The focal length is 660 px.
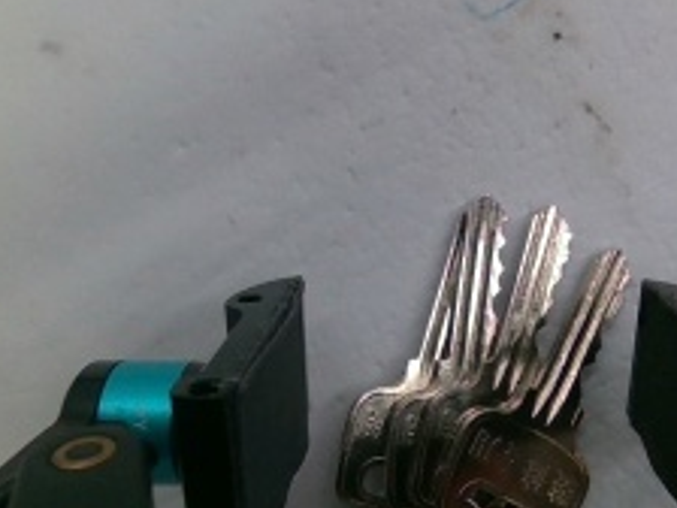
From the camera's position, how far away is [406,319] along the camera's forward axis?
0.11m

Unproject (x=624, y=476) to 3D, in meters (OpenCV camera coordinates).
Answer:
(0.047, 0.037, 0.102)

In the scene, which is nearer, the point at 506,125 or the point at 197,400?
the point at 197,400

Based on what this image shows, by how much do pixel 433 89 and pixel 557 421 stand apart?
0.194 feet

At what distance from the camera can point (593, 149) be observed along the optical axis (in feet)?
0.36

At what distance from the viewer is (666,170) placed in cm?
10.8

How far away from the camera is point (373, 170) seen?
11.2 centimetres

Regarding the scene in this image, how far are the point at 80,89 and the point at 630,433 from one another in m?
0.11

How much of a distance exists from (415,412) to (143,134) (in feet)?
0.21

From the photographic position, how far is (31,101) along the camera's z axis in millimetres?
117

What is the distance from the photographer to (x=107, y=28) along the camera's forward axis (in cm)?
11.8

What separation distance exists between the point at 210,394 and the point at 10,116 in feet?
0.25

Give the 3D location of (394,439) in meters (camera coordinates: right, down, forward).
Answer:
(0.009, 0.029, 0.100)

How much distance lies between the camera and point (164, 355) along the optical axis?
0.362 ft

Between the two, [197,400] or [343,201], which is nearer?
[197,400]

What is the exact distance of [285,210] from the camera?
112 mm

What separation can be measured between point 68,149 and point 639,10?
3.96 inches

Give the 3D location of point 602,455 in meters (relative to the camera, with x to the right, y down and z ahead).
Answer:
(0.044, 0.033, 0.103)

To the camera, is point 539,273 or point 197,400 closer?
point 197,400

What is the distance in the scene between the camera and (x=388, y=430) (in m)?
0.10

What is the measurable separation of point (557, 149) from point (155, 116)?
0.224 ft
